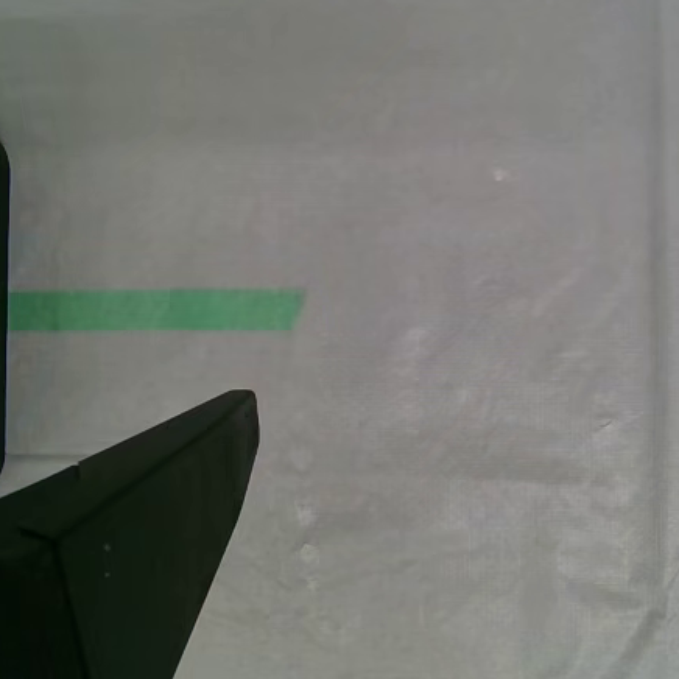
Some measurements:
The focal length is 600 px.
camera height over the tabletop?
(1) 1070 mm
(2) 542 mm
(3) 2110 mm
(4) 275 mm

(4) 275 mm

